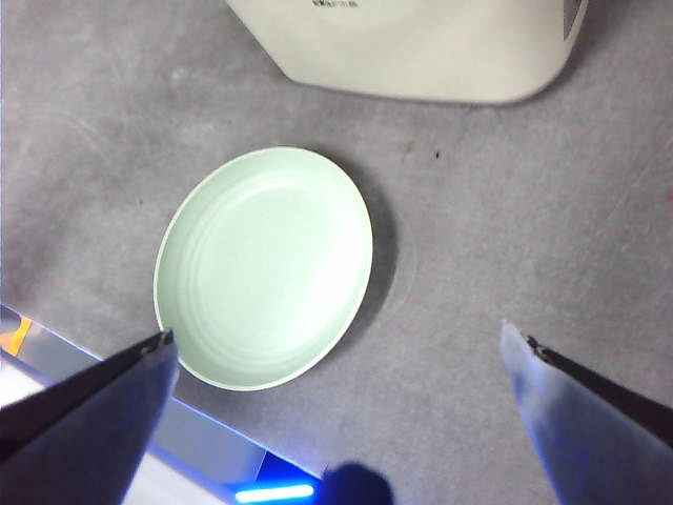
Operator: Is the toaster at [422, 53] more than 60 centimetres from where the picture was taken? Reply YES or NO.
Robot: NO
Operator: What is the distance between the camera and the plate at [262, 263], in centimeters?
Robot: 39.5 centimetres
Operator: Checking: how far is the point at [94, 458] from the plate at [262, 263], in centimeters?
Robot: 30.6 centimetres
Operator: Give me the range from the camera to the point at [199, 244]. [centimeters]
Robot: 42.0 centimetres
